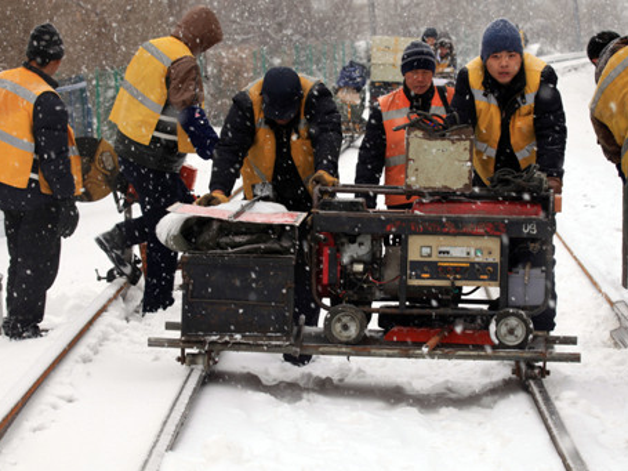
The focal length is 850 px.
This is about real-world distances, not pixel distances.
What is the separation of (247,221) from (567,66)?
32.5m

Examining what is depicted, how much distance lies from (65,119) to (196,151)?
0.95m

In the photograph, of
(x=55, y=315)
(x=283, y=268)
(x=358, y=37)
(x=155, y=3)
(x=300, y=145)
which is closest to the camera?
(x=283, y=268)

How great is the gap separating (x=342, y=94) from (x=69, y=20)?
12449 millimetres

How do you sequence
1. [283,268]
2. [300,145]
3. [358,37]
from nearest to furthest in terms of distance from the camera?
[283,268] → [300,145] → [358,37]

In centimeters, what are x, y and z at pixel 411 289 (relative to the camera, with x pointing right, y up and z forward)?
(59, -32, 511)

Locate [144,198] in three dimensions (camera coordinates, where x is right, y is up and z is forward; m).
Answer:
(-1.31, 0.29, 6.62)

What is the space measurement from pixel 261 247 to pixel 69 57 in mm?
23857

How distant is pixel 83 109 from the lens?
1451 centimetres

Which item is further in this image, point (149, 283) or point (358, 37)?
point (358, 37)

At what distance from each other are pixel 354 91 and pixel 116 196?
35.7 ft

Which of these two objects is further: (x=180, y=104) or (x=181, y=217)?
(x=180, y=104)

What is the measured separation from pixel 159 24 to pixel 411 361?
1019 inches

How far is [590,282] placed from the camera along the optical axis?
7715 millimetres

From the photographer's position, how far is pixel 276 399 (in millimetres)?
5049

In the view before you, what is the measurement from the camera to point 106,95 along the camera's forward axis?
56.4ft

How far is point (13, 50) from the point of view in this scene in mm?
19375

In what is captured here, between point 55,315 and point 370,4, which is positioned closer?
point 55,315

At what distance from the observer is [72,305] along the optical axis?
7.14 m

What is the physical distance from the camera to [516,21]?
73320 mm

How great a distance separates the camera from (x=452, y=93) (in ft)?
21.2

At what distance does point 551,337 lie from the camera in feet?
16.7

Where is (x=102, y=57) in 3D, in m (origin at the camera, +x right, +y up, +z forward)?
(-7.06, 5.96, 28.79)
